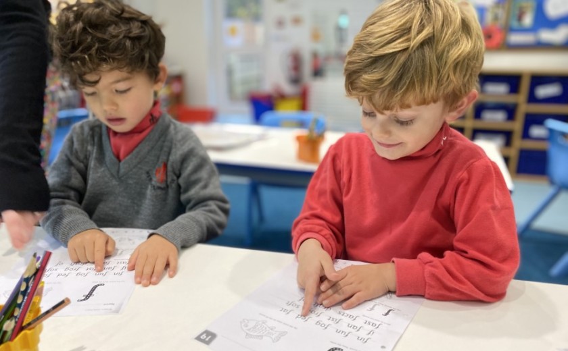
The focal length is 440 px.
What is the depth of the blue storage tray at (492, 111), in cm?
355.3
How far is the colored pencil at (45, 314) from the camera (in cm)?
50.5
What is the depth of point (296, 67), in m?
4.559
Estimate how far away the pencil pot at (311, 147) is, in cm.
168.5
